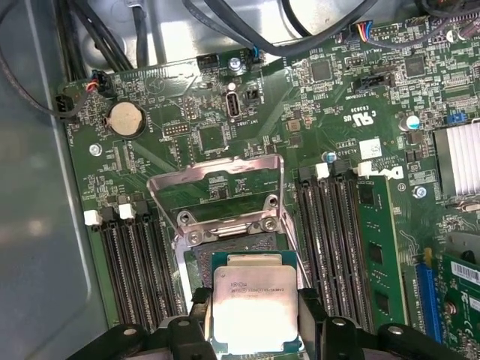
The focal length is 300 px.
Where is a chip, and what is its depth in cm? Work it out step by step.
Pixel: (320, 69)
Endpoints: (319, 61), (323, 80)
Size in pixels = √((323 − 319)² + (80 − 61)²) = 19 px
Actual size ≈ 1.1 cm
Depth = focal length × actual size / size in pixels = 300 × 1.1 / 19 = 17.4 cm
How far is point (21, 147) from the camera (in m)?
0.15
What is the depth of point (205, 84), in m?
0.18
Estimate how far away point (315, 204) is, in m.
0.18
